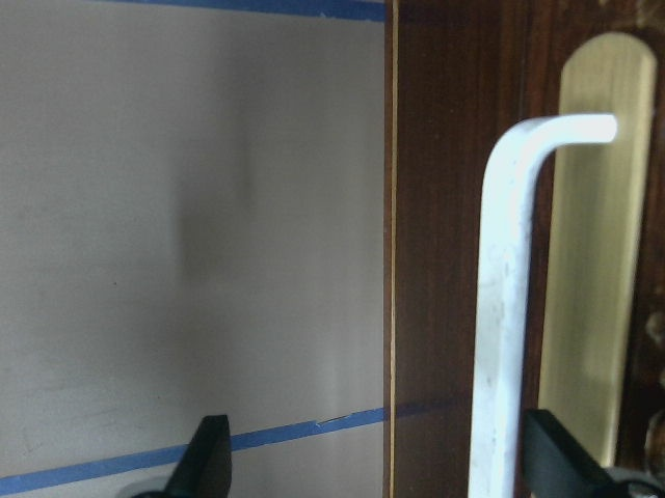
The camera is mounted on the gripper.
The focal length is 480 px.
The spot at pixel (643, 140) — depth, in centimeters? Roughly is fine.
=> The camera is 12 centimeters from the spot at pixel (643, 140).
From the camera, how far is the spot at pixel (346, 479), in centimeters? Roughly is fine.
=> I'd say 31 centimeters.
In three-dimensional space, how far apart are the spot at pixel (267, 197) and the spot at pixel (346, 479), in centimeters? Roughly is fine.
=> My estimate is 19 centimeters.
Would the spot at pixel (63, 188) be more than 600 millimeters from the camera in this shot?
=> nope
